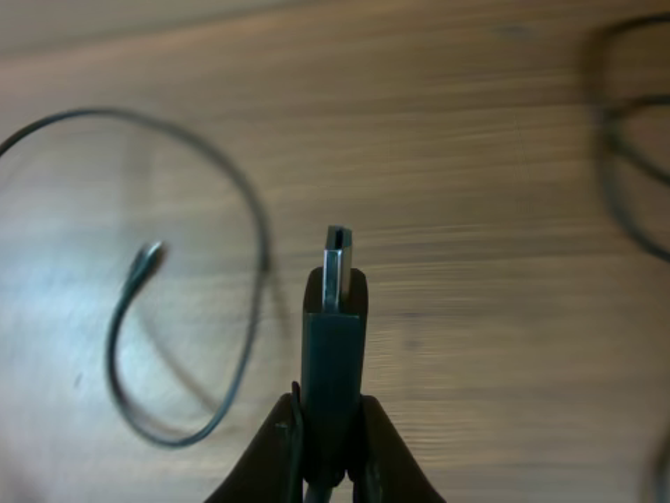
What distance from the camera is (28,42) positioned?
426mm

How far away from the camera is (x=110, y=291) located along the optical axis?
371 millimetres

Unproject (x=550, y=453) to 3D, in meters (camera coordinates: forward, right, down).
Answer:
(0.306, 0.146, 0.137)

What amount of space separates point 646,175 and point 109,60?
1.510ft

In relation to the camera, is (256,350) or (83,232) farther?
(83,232)

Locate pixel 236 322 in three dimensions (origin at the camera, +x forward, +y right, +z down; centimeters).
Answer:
(35.2, -7.7, 5.5)

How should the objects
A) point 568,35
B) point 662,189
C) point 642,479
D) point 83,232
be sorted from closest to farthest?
point 642,479, point 662,189, point 568,35, point 83,232

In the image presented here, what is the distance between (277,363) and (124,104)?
26.7 cm

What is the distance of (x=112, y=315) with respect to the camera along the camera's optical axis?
36.7 centimetres

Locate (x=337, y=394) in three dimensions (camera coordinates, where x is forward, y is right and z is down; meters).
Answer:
(0.082, 0.000, 0.026)

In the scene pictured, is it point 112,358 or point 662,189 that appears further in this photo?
point 112,358

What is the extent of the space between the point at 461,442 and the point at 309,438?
0.878 feet

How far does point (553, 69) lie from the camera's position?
13.96 inches

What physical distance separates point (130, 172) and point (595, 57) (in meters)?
0.39

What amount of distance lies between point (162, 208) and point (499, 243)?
27.1 centimetres

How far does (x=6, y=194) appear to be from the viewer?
40.1cm

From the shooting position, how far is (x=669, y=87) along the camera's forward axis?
34.0 cm

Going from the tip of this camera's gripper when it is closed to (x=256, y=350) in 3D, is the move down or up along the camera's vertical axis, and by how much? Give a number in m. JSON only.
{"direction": "down", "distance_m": 0.041}

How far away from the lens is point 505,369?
0.32 meters

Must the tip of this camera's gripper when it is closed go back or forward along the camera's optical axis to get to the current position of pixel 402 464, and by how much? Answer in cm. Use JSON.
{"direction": "back", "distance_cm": 3.0}

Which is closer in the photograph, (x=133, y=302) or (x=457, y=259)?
(x=457, y=259)

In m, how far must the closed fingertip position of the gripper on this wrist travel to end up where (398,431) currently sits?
0.25

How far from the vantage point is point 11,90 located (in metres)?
0.42

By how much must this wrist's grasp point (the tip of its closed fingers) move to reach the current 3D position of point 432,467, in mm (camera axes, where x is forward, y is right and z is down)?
(220, 69, 115)

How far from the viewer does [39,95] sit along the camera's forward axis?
416 mm

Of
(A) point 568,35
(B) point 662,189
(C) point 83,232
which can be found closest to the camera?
(B) point 662,189

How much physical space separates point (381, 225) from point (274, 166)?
0.10m
